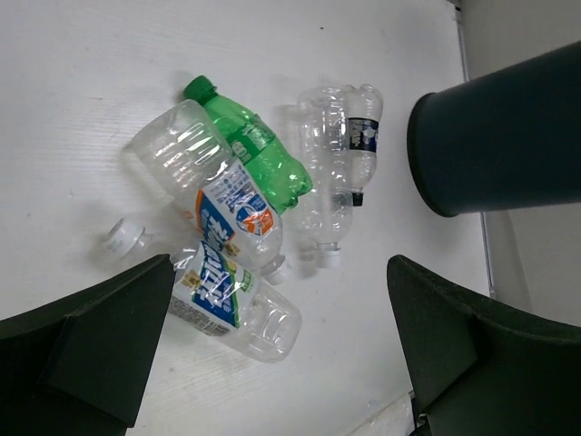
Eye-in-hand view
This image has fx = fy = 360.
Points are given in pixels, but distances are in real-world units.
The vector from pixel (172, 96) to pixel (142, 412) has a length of 30 centimetres.
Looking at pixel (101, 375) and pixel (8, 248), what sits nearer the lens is pixel (101, 375).
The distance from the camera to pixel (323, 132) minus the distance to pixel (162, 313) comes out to 31 centimetres.
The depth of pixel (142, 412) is 32 centimetres.
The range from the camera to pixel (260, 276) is 36 centimetres.
